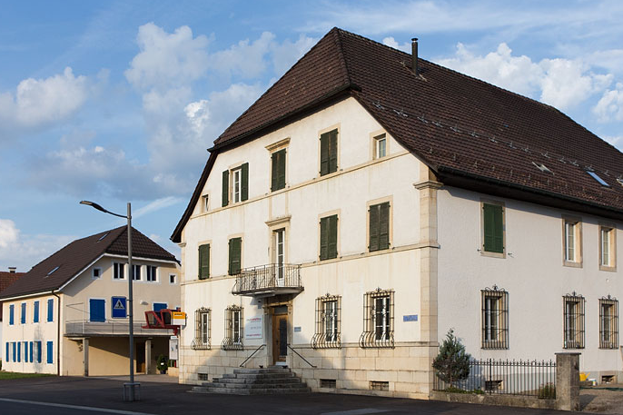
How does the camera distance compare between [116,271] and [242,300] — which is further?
[116,271]

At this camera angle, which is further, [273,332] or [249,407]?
[273,332]

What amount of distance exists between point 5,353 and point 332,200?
36.2 meters

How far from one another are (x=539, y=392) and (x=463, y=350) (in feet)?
9.62

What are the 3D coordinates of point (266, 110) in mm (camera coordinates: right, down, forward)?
(-1742, -3769, 32422)

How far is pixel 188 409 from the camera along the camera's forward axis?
2141cm

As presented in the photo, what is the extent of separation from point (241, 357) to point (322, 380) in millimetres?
5479

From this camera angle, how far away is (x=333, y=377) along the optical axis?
87.8 feet

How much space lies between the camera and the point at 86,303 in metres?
49.2

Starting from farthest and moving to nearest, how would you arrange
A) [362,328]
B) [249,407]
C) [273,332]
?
[273,332] → [362,328] → [249,407]

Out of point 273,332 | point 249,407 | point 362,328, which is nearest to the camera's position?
point 249,407

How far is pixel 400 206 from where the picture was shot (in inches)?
983

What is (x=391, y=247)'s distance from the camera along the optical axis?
82.1ft

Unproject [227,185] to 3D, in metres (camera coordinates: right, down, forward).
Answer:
(-3.43, -0.89, 34.22)

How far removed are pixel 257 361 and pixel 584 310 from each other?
11.8 meters

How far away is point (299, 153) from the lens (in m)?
30.0

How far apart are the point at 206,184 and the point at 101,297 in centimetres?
1722

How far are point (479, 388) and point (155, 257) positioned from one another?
32271 millimetres

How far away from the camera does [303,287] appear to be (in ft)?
94.4

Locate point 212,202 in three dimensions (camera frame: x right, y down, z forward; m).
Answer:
(-4.15, -0.23, 35.37)

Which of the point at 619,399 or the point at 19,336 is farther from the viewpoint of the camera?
the point at 19,336

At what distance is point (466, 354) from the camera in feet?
78.4

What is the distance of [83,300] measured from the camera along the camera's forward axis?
161 feet
